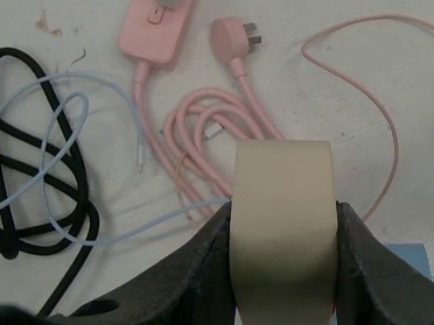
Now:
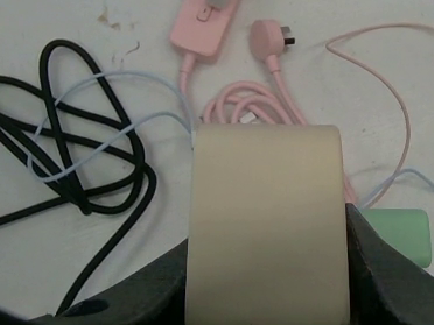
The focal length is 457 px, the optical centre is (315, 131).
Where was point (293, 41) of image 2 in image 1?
[259, 40]
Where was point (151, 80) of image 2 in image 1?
[101, 93]
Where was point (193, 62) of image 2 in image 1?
[147, 70]
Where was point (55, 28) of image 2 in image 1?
out of view
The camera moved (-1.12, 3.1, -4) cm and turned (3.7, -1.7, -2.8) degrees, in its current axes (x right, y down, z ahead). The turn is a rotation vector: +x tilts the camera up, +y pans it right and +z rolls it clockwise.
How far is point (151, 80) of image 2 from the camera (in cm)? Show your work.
Match in image 1: (101, 93)
Lens distortion: small
With the camera's turn undone = (101, 93) rotated by (-3.7, 1.7, 2.8) degrees = (119, 113)
Shift in y = 113 - 80 = 33 px
Pixels from centre = 113 - 131 = -18 px
Depth = (focal length · move down - pixels from centre · move ahead) / shift = (457 · 3.1 - (-18) · (-4)) / 33 = (1416.7 - 72) / 33 = 1344.7 / 33 = 40.7 cm
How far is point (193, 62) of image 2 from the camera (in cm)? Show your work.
Match in image 1: (147, 70)
Lens distortion: small
With the camera's turn undone = (147, 70) rotated by (-3.7, 1.7, 2.8) degrees = (166, 93)
Shift in y = 93 - 62 = 31 px
Pixels from centre = 93 - 131 = -38 px
Depth = (focal length · move down - pixels from centre · move ahead) / shift = (457 · 3.1 - (-38) · (-4)) / 31 = (1416.7 - 152) / 31 = 1264.7 / 31 = 40.8 cm
